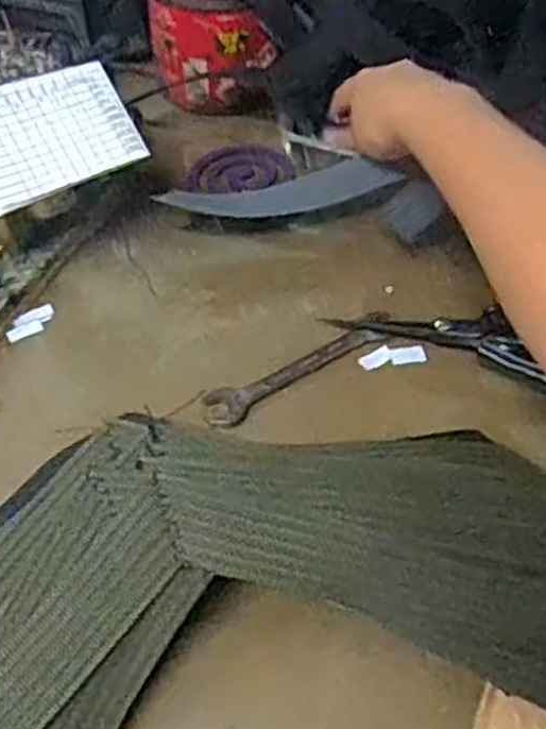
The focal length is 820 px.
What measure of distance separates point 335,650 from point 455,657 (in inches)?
2.05

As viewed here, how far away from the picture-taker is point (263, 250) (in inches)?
21.08

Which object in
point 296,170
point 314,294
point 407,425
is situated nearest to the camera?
point 407,425

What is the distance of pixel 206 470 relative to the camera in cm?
33.0

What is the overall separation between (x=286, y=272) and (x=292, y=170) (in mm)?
111

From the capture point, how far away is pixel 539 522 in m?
0.349

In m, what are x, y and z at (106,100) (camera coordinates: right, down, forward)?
(-0.095, -0.151, 0.472)

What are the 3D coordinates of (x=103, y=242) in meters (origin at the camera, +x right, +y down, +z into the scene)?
(-0.111, -0.080, 0.539)

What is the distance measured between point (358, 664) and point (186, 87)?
453 millimetres

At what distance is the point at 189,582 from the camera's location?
0.319m

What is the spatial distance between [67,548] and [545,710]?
0.666ft

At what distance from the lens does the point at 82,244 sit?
1.745 feet

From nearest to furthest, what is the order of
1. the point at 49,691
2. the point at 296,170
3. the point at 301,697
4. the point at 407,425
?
the point at 49,691 < the point at 301,697 < the point at 407,425 < the point at 296,170

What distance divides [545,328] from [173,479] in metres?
0.159

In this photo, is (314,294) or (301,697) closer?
(301,697)

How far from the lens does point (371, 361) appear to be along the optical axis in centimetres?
46.6

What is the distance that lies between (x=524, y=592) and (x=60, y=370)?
27.2 cm

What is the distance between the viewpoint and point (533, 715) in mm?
327

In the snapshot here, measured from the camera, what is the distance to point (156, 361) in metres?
0.459

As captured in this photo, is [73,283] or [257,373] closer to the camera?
[257,373]

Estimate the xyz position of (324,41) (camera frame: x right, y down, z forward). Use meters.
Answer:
(0.037, -0.234, 0.594)

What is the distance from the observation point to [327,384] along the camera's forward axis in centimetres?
45.4
